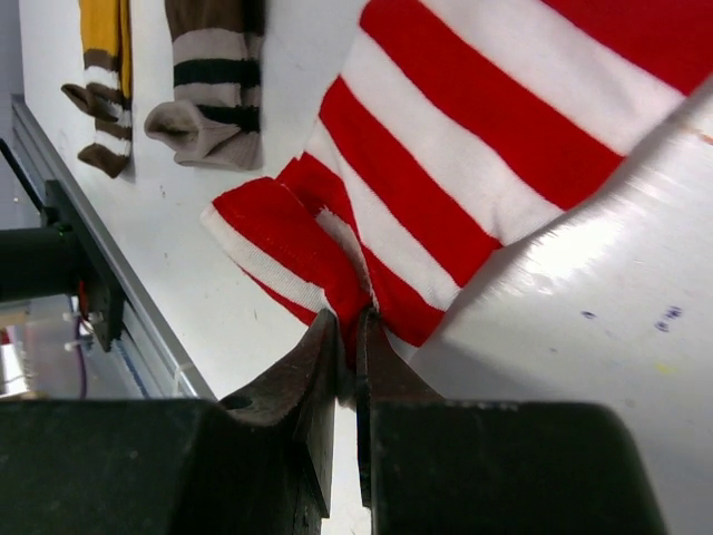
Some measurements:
**Pushed sideways the short way to the frame's border, which border does the sock at <208, 125> hit, right or left?**
left

**Suppose a robot must pull the sock at <208, 125>, not push it, so it lines up with the image centre. Which side of the sock at <208, 125> should the gripper hold, left or right?**
right

**If this photo were rotated 90 degrees clockwise, would the fabric at <476, 117> end up nearer the top or bottom?**
bottom

